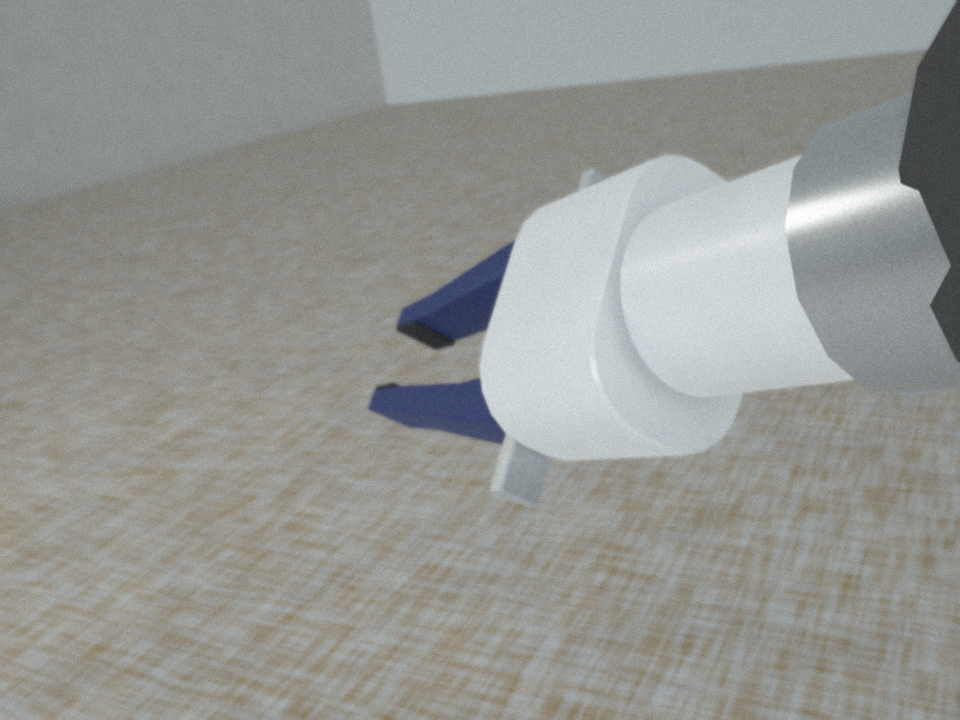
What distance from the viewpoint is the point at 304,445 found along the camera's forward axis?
3.484ft

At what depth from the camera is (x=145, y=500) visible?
98.6 cm

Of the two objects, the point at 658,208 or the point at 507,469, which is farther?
the point at 507,469

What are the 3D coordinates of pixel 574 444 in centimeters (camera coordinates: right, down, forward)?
(2.5, 2.2, 24.4)

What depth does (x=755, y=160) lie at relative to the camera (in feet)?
7.507

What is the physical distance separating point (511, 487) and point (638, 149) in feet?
8.406

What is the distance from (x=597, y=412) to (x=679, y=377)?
0.068ft

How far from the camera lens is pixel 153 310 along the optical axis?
5.702ft

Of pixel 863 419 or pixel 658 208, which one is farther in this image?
pixel 863 419

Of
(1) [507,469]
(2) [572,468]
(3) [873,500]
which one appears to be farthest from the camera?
(2) [572,468]

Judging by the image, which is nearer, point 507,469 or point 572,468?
point 507,469

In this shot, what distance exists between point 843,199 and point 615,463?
766 mm

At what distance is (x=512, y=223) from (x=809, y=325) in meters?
1.848

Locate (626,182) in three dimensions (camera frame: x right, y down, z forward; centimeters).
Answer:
(3.6, -4.4, 23.2)

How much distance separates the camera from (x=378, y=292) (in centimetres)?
163.4

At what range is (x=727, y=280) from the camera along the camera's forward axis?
0.627 ft

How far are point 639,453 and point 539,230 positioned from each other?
0.067 m

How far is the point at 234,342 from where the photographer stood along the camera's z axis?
147.5 centimetres

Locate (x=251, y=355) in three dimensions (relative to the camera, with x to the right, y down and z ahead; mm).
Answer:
(-341, -7, 1400)

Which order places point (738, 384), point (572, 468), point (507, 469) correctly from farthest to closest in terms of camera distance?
point (572, 468) → point (507, 469) → point (738, 384)

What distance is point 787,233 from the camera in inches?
6.81

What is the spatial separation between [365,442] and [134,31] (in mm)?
3498

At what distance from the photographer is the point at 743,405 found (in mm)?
998
